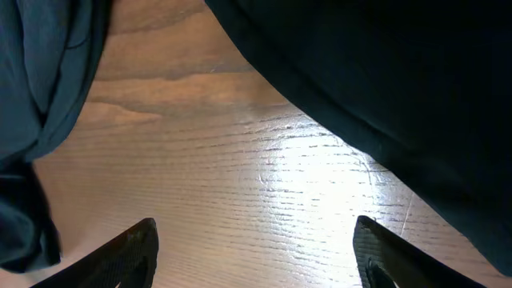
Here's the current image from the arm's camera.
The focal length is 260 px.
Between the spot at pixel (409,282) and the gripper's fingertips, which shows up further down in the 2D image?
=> the spot at pixel (409,282)
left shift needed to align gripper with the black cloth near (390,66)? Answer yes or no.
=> no
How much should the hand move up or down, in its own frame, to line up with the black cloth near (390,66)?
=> up: 5.7 cm
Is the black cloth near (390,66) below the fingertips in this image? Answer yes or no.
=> no
